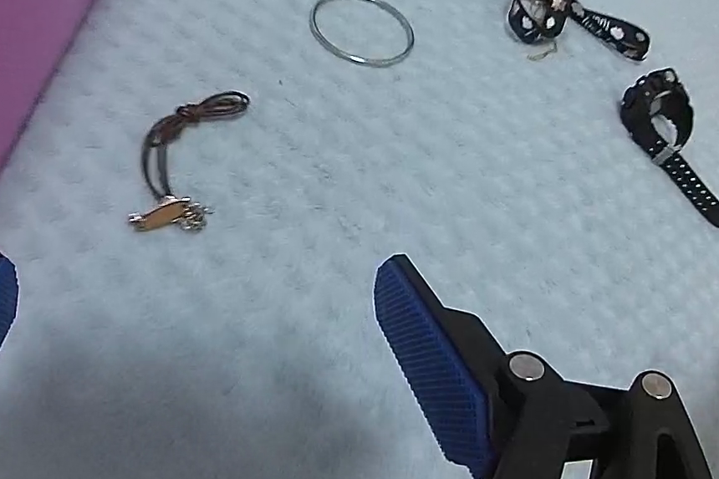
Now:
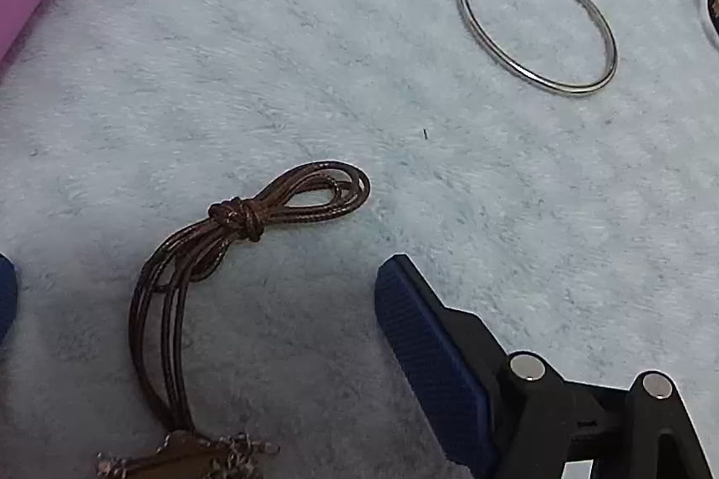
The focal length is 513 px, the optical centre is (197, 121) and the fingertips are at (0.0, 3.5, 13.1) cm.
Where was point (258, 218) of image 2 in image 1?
[198, 112]
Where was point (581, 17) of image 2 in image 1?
[393, 24]
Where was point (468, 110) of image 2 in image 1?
[308, 73]
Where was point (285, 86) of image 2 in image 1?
[210, 63]
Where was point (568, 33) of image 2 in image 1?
[380, 33]
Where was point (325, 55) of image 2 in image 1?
[231, 49]
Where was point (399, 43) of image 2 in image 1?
[271, 40]
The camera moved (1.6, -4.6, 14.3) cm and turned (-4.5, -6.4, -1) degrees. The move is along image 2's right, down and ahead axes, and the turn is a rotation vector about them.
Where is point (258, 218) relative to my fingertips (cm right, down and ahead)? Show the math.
Same point in image 1: (198, 112)
Lens distortion: small
Corrected for the turn = (198, 112) rotated by (4.5, 6.4, 1) degrees = (256, 72)
Disparity in y = 72 − 218 = -146 px
Pixels from centre = 72 − 121 = -49 px
Depth = (focal length × move down − pixels from centre × move ahead) / disparity = (513 × (-4.6) − (-49) × 14.3) / (-146) = (-2359.8 − (-700.7)) / (-146) = -1659.1 / (-146) = 11.4 cm
Right of the camera = (x − centre x) × depth / focal length = (258 − 197) × 11.4 / 513 = 1.4 cm
Down from the camera = (y − centre y) × depth / focal length = (218 − 121) × 11.4 / 513 = 2.2 cm
Offset = (right, down, depth) − fingertips = (1.4, 2.2, 11.4) − (0.0, 3.5, 13.1) = (1.4, -1.3, -1.7) cm
Is that point where the fingertips would close? maybe
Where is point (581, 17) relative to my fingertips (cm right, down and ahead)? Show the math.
Same point in image 1: (393, 24)
Lens distortion: too large to triangulate
Estimated depth ≈ 16.0 cm
Right of the camera ≈ 15.4 cm
Down from the camera ≈ -4.2 cm
Offset = (right, down, depth) − fingertips = (15.4, -4.2, 16.0) − (0.0, 3.5, 13.1) = (15.4, -7.7, 2.9) cm
Is that point where the fingertips would close? no
